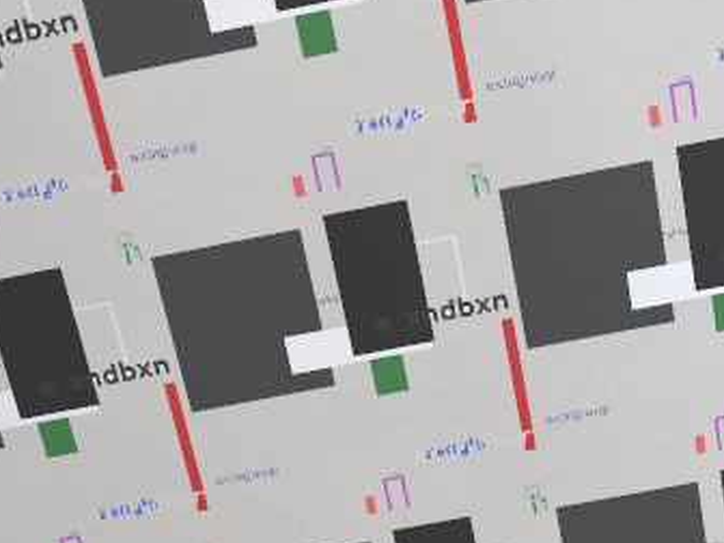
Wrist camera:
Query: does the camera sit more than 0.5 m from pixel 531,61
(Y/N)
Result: N
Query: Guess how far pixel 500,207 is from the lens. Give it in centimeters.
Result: ~21.1 cm
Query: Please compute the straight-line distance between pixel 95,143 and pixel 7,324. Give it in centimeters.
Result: ~3.2 cm
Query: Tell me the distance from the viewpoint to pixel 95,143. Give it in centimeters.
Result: ~21.0 cm
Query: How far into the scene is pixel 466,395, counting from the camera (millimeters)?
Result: ~220 mm
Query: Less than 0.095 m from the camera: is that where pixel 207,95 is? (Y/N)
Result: N
